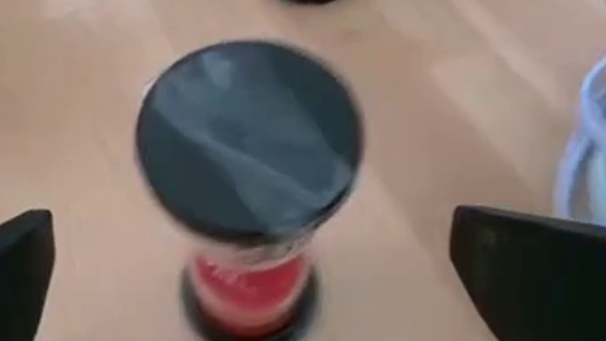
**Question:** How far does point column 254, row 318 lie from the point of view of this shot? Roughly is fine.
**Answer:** 18 centimeters

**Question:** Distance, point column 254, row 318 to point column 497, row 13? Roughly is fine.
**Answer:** 19 centimeters

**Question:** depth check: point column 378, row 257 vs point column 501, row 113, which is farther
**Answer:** Point column 501, row 113

